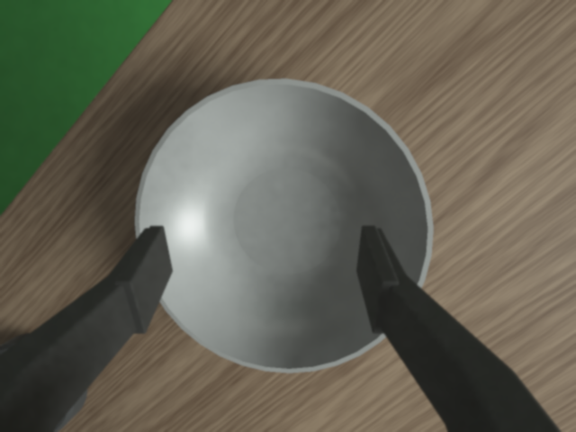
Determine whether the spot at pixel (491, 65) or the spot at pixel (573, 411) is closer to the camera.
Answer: spot at pixel (491, 65)
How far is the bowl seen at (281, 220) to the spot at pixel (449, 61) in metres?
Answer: 0.152
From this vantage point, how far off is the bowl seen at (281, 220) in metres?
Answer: 0.260
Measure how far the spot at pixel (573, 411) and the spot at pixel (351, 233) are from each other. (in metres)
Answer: 0.209
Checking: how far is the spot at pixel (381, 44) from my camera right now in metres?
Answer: 0.232
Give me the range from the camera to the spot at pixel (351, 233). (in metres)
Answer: 0.253
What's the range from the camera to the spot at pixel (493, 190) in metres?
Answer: 0.239
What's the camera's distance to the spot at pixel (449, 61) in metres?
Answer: 0.228
